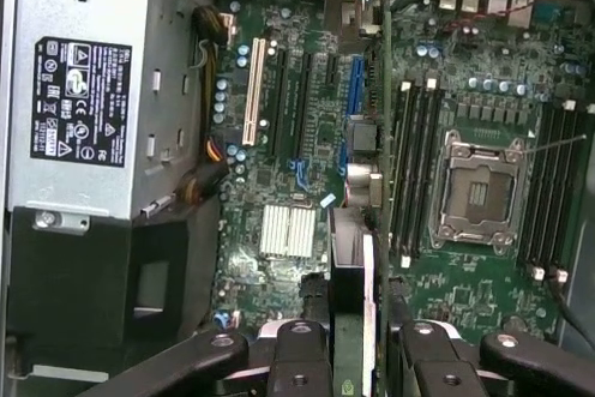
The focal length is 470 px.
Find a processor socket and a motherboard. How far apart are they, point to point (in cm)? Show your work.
Processor socket: at (479, 185), depth ≈ 39.9 cm
Motherboard: at (496, 74), depth ≈ 39.1 cm
Gap in the image plane ≈ 9.3 cm
Depth gap = 39.9 − 39.1 = 0.8 cm
Straight-line distance = √(gap in the image plane² + depth gap²) = √(9.3² + 0.8²) = 9.3 cm
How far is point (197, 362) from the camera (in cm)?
9.2
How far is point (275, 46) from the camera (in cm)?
38.3
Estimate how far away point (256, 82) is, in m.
0.38
